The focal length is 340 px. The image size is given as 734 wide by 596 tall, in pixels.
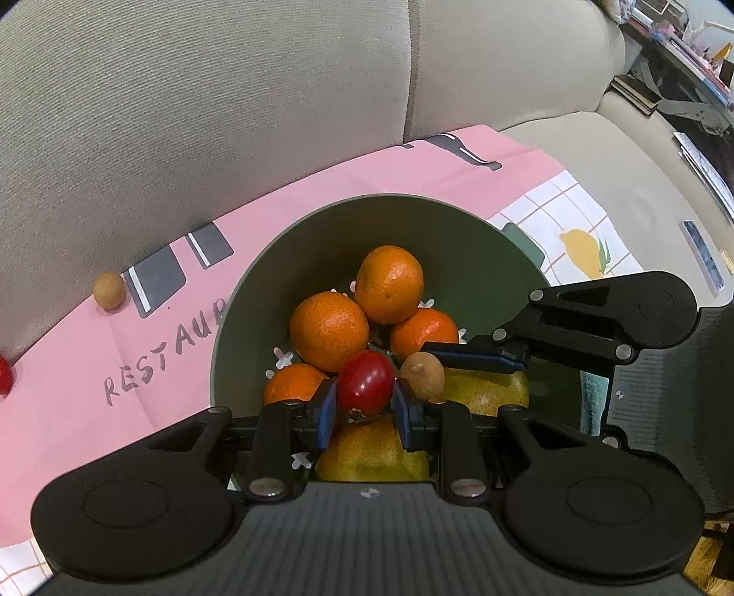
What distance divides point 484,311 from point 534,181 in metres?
0.199

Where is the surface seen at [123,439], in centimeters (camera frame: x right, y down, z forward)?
(-14.1, 8.0, 15.0)

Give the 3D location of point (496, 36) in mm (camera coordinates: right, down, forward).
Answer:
(153, -314, 292)

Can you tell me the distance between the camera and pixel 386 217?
17.4 cm

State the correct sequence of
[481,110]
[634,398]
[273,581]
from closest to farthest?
[273,581], [634,398], [481,110]

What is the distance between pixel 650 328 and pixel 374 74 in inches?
10.56

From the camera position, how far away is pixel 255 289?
0.139 meters

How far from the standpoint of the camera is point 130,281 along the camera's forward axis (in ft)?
0.652

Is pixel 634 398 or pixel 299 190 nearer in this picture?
pixel 634 398

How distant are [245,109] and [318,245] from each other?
4.86 inches

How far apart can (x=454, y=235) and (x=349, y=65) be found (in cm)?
16.6

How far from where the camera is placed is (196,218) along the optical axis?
22.2cm

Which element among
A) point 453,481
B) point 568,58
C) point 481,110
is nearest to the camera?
point 453,481

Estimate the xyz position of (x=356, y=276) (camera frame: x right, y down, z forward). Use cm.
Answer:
(-0.6, -1.5, 19.1)

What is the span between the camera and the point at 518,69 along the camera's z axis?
0.350 metres

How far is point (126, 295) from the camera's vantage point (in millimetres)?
194

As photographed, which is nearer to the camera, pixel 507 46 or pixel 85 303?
pixel 85 303

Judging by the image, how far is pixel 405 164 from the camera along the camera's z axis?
0.963 feet

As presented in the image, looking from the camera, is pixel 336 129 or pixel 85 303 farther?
pixel 336 129

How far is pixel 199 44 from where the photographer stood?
14.5cm

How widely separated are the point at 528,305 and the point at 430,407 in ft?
0.239

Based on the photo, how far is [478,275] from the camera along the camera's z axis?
7.61 inches

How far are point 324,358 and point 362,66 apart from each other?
9.02 inches
